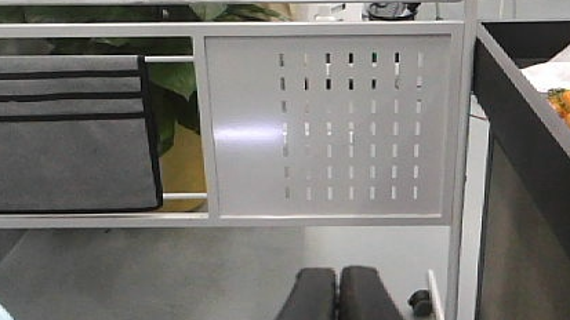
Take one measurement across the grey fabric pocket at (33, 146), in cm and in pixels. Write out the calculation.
Actual size: about 29.8 cm
Endpoints: (33, 57), (33, 213)
Apparent size = 213 - 57 = 156 px
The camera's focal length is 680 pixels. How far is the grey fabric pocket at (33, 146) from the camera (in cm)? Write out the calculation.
Distance = focal length * actual size / apparent size = 680 * 29.8 / 156 = 129.9 cm
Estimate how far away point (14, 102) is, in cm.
119.7
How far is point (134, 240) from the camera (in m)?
2.096
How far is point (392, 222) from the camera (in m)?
1.307
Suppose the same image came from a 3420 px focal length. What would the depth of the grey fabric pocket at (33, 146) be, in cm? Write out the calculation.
Distance = focal length * actual size / apparent size = 3420 * 29.8 / 156 = 653.3 cm
